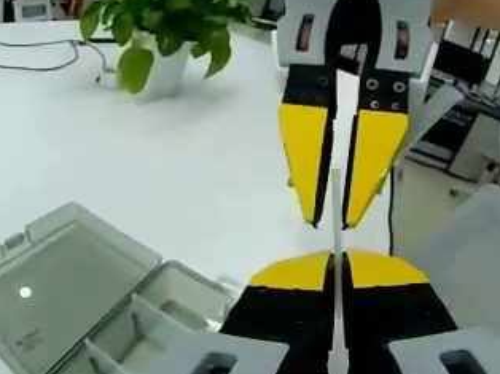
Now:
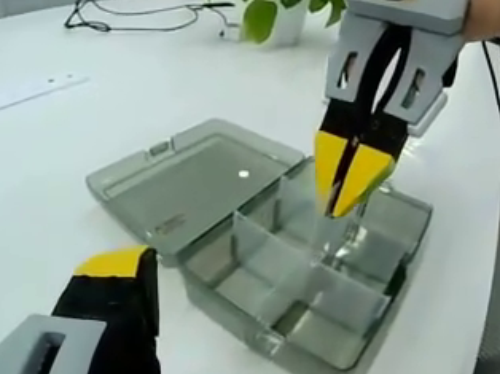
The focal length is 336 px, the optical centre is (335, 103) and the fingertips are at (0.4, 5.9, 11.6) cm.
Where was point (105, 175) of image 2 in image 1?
out of view
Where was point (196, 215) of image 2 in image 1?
[53, 334]
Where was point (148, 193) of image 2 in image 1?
[8, 296]
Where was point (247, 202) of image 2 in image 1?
[97, 325]
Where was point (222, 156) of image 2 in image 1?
[80, 249]
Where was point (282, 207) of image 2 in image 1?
[140, 320]
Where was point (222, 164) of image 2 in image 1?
[80, 261]
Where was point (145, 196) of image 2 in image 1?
[5, 300]
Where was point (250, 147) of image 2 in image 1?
[107, 241]
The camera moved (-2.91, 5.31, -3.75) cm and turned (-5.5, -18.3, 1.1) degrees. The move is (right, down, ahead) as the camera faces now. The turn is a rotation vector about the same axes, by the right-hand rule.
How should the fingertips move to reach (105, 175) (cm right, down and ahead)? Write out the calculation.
Same point in image 1: out of view, so can't triangulate
Depth by eye ≈ 22.0 cm
Right of the camera ≈ -18.5 cm
Down from the camera ≈ 5.8 cm
Offset = (right, down, depth) - fingertips = (-18.5, 5.8, 22.0) - (0.4, 5.9, 11.6) = (-18.9, -0.1, 10.4) cm
Between the fingers? no
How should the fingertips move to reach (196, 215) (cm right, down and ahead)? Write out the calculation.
Same point in image 1: (53, 334)
Lens distortion: too large to triangulate
Depth by eye ≈ 22.0 cm
Right of the camera ≈ -10.1 cm
Down from the camera ≈ 8.1 cm
Offset = (right, down, depth) - fingertips = (-10.1, 8.1, 22.0) - (0.4, 5.9, 11.6) = (-10.5, 2.2, 10.4) cm
Between the fingers? no
